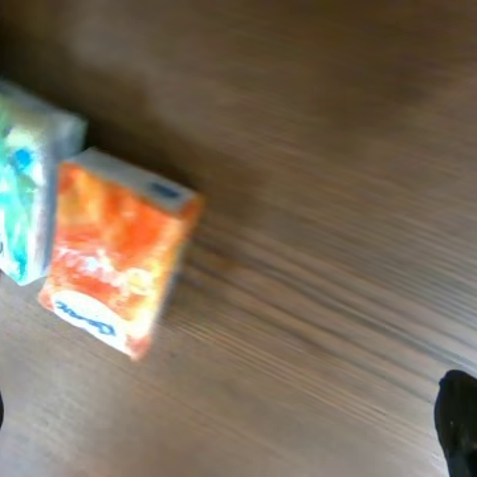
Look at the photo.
- Would the orange tissue pack be too wide for fingers opened to 2 cm?
- yes
- Left or right: in which direction does the orange tissue pack need to move to be horizontally centred, with the camera kept still?
- right
